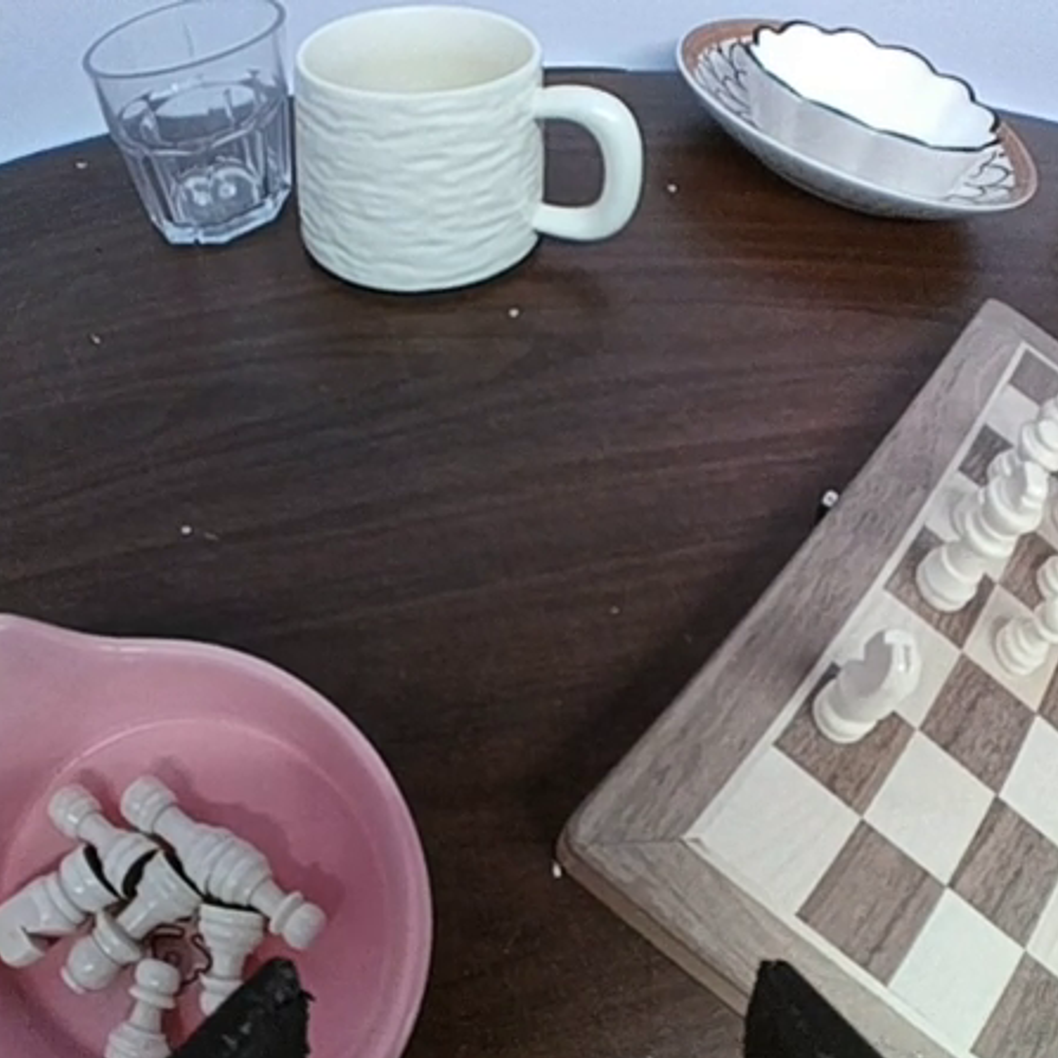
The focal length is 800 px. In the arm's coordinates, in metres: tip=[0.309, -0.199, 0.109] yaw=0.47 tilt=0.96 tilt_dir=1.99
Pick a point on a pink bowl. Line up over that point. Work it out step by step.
Pink bowl: pixel (259, 758)
Spot straight below the gripper: (502, 1010)
Offset right in the picture ≈ -0.064 m
Offset up in the picture ≈ 0.061 m
Picture right, in the arm's axes = (cos(yaw), sin(yaw)) = (cos(0.47), sin(0.47)) = (0.892, 0.453)
Picture up, in the arm's axes = (-sin(yaw), cos(yaw)) = (-0.453, 0.892)
Move = offset right · picture right + offset up · picture up = -0.064 · (0.892, 0.453) + 0.061 · (-0.453, 0.892) = (-0.085, 0.025) m
New position = tip + move = (0.309, -0.199) + (-0.085, 0.025) = (0.224, -0.174) m
Length of the move = √((-0.085)² + 0.025²) = 0.089 m
Already lined up (within 0.02 m)? 0.089 ≥ 0.02, so no
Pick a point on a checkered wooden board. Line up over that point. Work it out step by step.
Checkered wooden board: pixel (959, 853)
Spot straight below the gripper: (502, 1010)
Offset right in the picture ≈ 0.114 m
Offset up in the picture ≈ 0.031 m
Picture right, in the arm's axes = (cos(yaw), sin(yaw)) = (cos(0.47), sin(0.47)) = (0.892, 0.453)
Picture up, in the arm's axes = (-sin(yaw), cos(yaw)) = (-0.453, 0.892)
Move = offset right · picture right + offset up · picture up = 0.114 · (0.892, 0.453) + 0.031 · (-0.453, 0.892) = (0.088, 0.079) m
New position = tip + move = (0.309, -0.199) + (0.088, 0.079) = (0.397, -0.120) m
Length of the move = √(0.088² + 0.079²) = 0.118 m
Already lined up (within 0.02 m)? 0.118 ≥ 0.02, so no
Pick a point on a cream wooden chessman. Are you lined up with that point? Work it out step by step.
Cream wooden chessman: pixel (869, 685)
Spot straight below the gripper: (502, 1010)
Offset right in the picture ≈ 0.079 m
Offset up in the picture ≈ 0.065 m
Picture right, in the arm's axes = (cos(yaw), sin(yaw)) = (cos(0.47), sin(0.47)) = (0.892, 0.453)
Picture up, in the arm's axes = (-sin(yaw), cos(yaw)) = (-0.453, 0.892)
Move = offset right · picture right + offset up · picture up = 0.079 · (0.892, 0.453) + 0.065 · (-0.453, 0.892) = (0.041, 0.094) m
New position = tip + move = (0.309, -0.199) + (0.041, 0.094) = (0.350, -0.105) m
Length of the move = √(0.041² + 0.094²) = 0.103 m
Lined up (within 0.02 m)? 0.103 ≥ 0.02, so no
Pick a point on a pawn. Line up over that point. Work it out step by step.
Pawn: pixel (1023, 644)
Spot straight below the gripper: (502, 1010)
Offset right in the picture ≈ 0.143 m
Offset up in the picture ≈ 0.085 m
Picture right, in the arm's axes = (cos(yaw), sin(yaw)) = (cos(0.47), sin(0.47)) = (0.892, 0.453)
Picture up, in the arm's axes = (-sin(yaw), cos(yaw)) = (-0.453, 0.892)
Move = offset right · picture right + offset up · picture up = 0.143 · (0.892, 0.453) + 0.085 · (-0.453, 0.892) = (0.089, 0.141) m
New position = tip + move = (0.309, -0.199) + (0.089, 0.141) = (0.398, -0.058) m
Length of the move = √(0.089² + 0.141²) = 0.167 m
Already lined up (within 0.02 m)? 0.167 ≥ 0.02, so no
